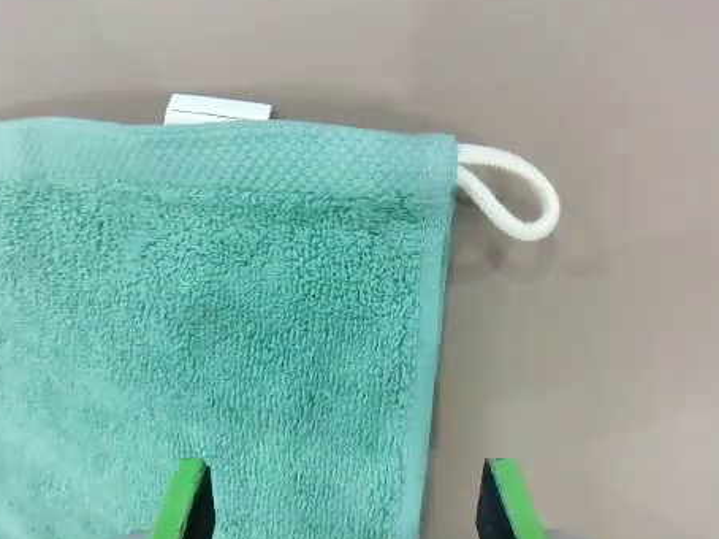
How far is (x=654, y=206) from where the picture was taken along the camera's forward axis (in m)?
0.157

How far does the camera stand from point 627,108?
0.153 meters

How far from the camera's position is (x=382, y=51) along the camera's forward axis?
0.156 metres

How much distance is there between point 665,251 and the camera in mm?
159

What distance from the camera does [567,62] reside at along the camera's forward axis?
15.3cm

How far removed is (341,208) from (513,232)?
4.7cm

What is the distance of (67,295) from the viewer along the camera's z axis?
0.162 metres

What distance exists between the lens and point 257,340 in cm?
15.9

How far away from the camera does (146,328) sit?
161mm

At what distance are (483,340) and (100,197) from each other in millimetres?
120

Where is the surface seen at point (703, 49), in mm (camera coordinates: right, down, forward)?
(107, -70, 148)

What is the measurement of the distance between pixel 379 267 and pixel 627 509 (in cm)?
12.2

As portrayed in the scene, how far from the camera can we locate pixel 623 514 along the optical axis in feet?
0.564

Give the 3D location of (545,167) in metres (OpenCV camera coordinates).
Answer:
(0.053, -0.030, 0.158)

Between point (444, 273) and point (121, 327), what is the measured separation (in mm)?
96

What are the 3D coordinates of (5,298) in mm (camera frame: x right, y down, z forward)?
(-116, 8, 164)

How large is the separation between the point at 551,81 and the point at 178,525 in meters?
0.151

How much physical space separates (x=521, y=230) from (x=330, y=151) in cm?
5.5
